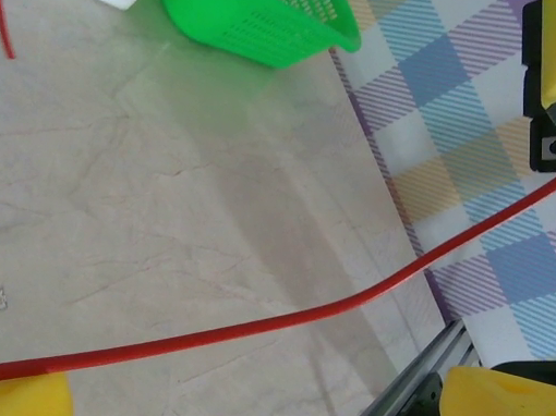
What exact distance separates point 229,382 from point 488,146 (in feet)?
1.933

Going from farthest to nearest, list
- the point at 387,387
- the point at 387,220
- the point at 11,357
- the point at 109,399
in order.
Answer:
the point at 387,220 → the point at 387,387 → the point at 109,399 → the point at 11,357

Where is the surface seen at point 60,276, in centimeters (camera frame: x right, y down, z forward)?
(-11.5, 3.6, 21.7)

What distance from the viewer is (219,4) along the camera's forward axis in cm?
36.2

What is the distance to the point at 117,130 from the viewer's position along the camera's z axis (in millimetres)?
291

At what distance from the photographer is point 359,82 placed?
0.801 meters

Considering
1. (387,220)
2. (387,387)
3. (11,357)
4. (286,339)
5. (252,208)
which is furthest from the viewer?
(387,220)

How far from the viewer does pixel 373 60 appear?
0.785 meters

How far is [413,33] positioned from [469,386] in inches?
30.12

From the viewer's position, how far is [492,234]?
2.273 ft

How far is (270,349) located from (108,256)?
0.478 ft

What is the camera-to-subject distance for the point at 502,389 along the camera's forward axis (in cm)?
7.9

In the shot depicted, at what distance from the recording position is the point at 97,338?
0.218m

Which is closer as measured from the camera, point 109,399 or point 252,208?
point 109,399

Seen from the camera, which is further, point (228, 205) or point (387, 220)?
point (387, 220)

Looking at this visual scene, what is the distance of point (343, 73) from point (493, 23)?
0.811 feet

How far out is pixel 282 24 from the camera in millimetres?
402

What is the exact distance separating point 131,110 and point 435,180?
56.4 centimetres

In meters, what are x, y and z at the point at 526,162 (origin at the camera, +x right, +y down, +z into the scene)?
(0.372, -0.067, 0.667)

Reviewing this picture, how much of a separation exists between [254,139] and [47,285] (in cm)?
26.2

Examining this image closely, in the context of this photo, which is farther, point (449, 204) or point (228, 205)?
point (449, 204)

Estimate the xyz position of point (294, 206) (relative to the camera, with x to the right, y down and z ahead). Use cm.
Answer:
(1.7, -0.1, 44.0)

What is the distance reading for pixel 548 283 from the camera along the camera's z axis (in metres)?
0.655
